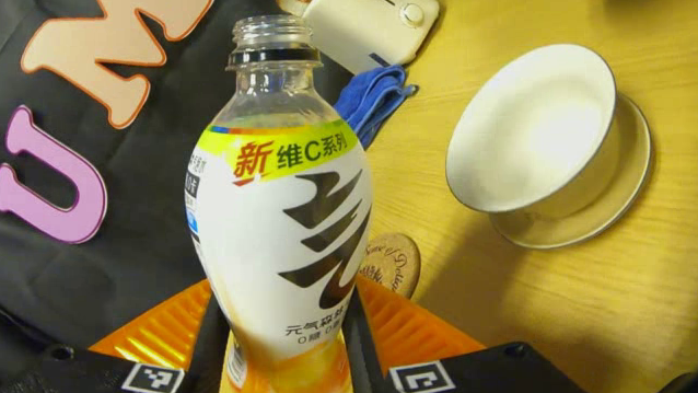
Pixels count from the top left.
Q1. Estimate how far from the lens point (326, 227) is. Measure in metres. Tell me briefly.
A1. Estimated at 0.092 metres.

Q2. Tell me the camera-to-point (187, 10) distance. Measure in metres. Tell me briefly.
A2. 0.507 metres or so.

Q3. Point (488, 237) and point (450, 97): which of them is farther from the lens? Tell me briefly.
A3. Point (450, 97) is further away.

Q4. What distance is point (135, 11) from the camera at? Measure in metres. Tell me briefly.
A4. The depth is 0.471 metres.

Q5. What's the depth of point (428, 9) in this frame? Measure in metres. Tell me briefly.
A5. The camera is 0.363 metres from point (428, 9).

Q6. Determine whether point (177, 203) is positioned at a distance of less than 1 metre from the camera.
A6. yes

